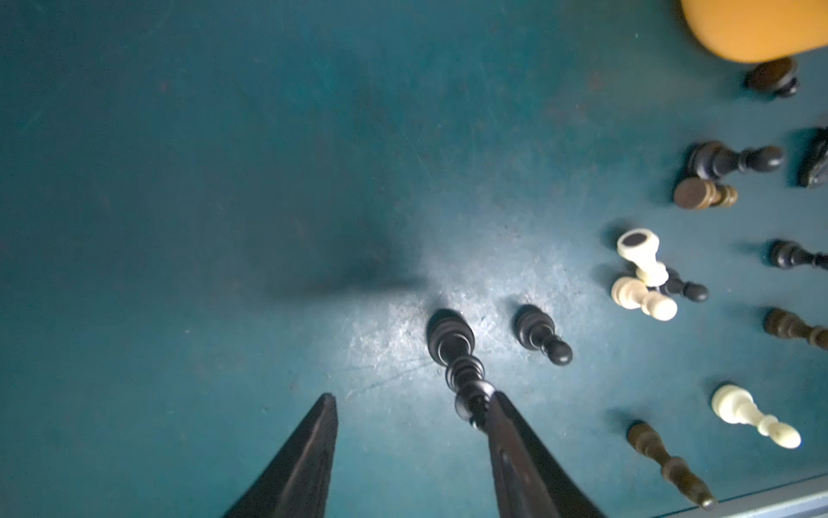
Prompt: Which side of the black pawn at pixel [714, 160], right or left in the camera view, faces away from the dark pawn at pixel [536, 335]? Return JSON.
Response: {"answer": "right"}

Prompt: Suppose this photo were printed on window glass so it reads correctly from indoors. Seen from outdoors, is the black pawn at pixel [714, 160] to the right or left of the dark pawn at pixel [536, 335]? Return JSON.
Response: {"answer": "left"}

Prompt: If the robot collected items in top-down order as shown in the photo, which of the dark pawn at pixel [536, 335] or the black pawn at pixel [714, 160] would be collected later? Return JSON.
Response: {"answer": "the dark pawn"}

